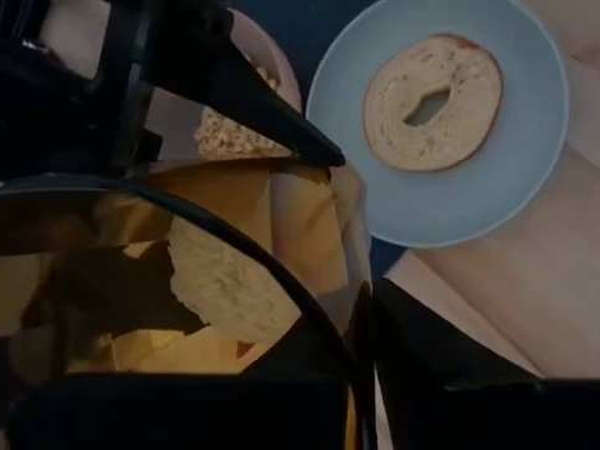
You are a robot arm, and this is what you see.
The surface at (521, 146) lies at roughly 11.2 in from the camera.
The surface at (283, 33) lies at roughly 15.6 in from the camera.
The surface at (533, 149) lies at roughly 11.0 in from the camera.
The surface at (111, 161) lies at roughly 5.9 in from the camera.
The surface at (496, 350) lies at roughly 12.3 in from the camera.
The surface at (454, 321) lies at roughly 13.0 in from the camera.
